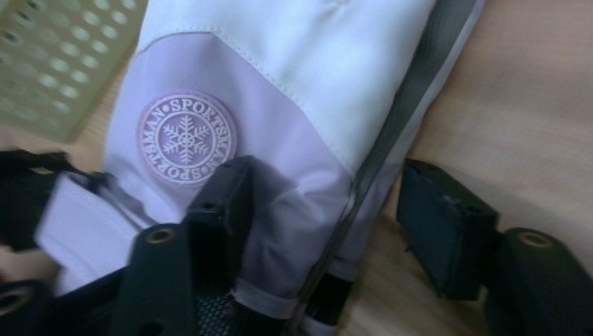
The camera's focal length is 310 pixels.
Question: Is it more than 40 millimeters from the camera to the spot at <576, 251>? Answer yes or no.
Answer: Yes

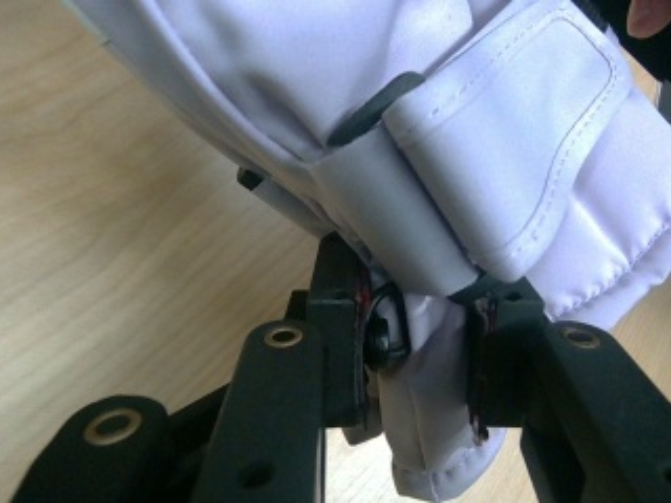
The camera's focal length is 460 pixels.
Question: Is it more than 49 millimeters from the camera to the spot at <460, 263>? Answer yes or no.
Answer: Yes

